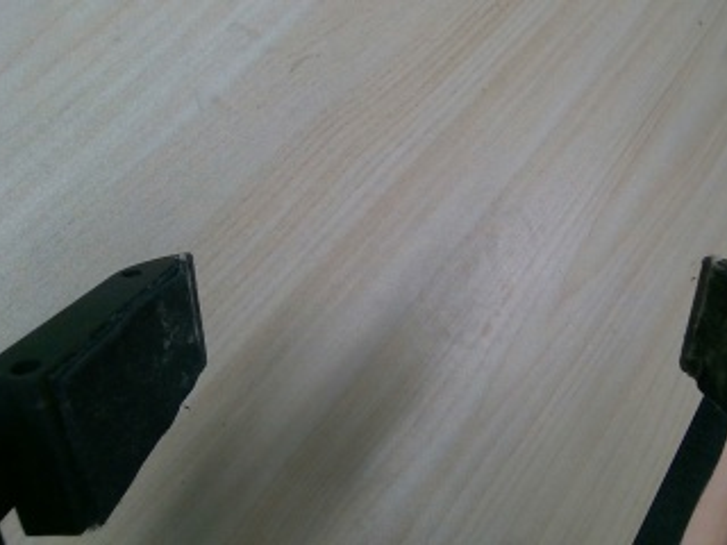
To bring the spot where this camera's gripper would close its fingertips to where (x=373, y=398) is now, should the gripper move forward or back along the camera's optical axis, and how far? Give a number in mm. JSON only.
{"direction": "forward", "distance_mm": 30}

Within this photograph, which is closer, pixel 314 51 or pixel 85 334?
pixel 85 334

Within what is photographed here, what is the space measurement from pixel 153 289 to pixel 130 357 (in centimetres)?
1.2

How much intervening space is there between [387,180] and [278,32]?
0.055 m

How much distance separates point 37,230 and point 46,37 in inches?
2.02

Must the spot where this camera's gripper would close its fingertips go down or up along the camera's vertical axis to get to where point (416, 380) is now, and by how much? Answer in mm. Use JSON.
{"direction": "down", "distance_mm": 30}

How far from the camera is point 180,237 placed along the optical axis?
0.135 meters

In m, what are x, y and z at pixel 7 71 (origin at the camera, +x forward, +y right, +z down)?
(0.131, -0.088, -0.050)

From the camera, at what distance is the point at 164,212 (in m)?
0.135

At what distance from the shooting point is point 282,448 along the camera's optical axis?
0.132 m

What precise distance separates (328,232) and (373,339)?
0.034m

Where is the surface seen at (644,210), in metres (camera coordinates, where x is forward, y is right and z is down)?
(0.177, 0.106, -0.024)

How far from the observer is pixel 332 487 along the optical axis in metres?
0.133

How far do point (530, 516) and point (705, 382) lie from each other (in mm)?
84

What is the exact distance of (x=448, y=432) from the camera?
0.471ft

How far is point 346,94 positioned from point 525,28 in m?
0.077

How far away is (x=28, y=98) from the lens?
131 mm

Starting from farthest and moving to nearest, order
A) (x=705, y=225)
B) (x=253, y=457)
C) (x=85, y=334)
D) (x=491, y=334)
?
(x=705, y=225)
(x=491, y=334)
(x=253, y=457)
(x=85, y=334)

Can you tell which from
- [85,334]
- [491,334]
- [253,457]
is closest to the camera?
[85,334]

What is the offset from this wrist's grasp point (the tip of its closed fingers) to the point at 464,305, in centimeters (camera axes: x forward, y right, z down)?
(4.1, 1.1, 0.8)

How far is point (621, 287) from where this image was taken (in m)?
0.168

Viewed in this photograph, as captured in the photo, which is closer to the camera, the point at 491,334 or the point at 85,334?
the point at 85,334

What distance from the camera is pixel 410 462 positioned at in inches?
5.49

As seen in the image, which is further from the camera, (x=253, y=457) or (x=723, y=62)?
(x=723, y=62)

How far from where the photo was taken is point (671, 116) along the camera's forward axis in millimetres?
188

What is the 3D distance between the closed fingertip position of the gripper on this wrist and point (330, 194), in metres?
0.053

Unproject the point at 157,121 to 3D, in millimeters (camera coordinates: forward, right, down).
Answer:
(138, -55, -41)
